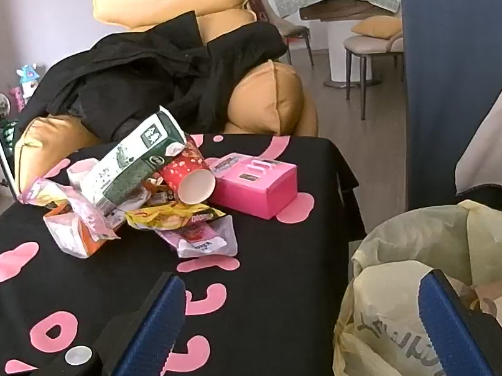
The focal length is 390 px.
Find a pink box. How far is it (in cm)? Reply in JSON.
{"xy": [254, 186], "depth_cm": 46.8}
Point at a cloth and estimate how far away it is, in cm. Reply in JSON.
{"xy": [112, 85], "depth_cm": 79.4}
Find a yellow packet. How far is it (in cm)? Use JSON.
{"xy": [175, 214], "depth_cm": 40.5}
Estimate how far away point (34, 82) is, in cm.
196.8
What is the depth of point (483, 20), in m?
0.476
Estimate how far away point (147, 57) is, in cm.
85.1
